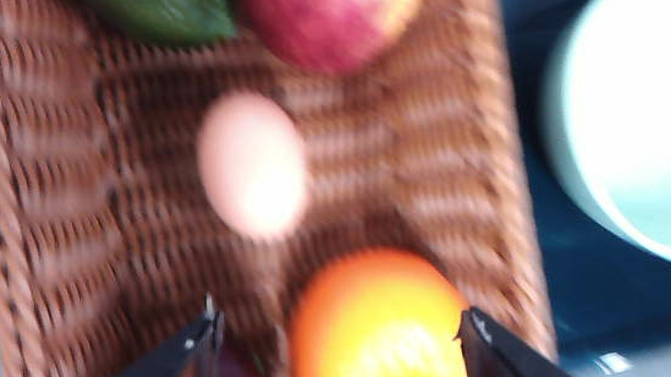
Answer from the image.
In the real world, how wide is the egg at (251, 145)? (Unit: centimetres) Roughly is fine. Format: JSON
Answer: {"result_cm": 4}
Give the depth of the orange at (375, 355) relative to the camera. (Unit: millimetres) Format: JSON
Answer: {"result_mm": 204}
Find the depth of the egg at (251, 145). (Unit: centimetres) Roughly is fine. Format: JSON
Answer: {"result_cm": 21}
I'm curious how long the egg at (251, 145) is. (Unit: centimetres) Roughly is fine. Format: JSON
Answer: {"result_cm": 6}
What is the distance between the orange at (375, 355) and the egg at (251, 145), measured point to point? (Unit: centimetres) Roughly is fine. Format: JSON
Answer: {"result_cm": 9}
